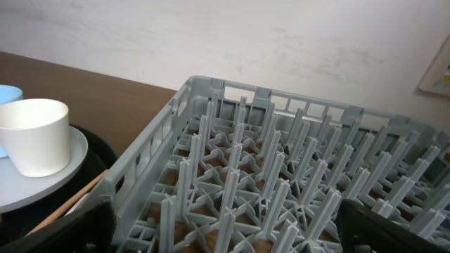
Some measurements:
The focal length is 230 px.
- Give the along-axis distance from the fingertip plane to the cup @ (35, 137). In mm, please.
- 152 mm
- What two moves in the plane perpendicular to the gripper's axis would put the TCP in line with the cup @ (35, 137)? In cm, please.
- 21.1 cm left and 4.6 cm down
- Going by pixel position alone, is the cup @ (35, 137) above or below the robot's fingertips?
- above
